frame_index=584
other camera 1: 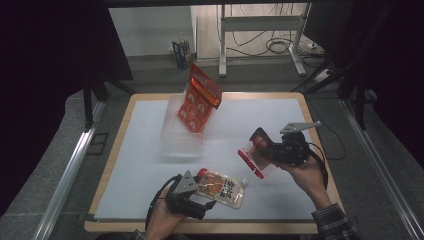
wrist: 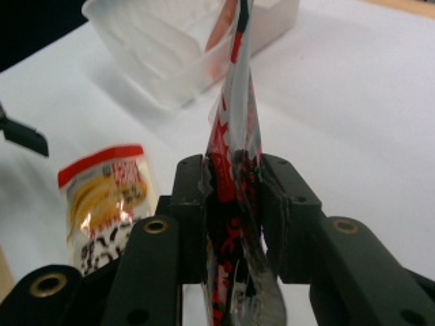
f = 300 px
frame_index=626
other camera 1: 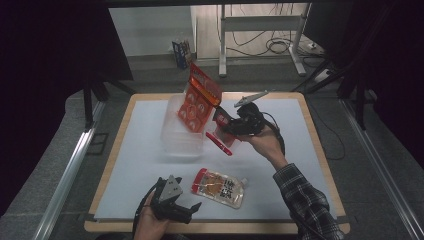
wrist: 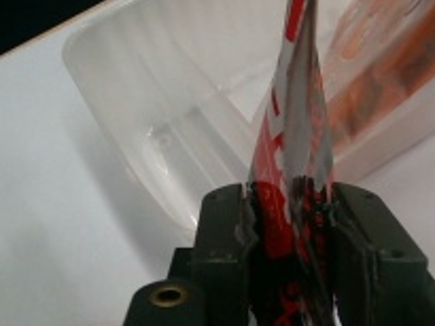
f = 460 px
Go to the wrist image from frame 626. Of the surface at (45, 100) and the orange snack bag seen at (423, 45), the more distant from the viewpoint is the surface at (45, 100).
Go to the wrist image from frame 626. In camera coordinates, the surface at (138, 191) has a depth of 31.3 cm.
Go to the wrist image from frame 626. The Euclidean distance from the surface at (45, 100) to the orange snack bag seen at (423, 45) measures 30.5 cm.
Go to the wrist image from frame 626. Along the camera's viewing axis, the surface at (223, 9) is 31.5 cm out.
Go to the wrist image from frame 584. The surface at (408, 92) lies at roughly 29.0 cm from the camera.
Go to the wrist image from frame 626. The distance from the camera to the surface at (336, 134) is 24.0 cm.
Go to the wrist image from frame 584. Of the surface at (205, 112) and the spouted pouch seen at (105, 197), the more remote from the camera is the surface at (205, 112).
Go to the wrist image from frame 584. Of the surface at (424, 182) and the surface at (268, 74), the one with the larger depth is the surface at (268, 74).
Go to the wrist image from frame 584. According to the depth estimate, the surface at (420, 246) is 21.2 cm from the camera.
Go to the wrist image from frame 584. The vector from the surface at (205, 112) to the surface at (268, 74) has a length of 8.6 cm.
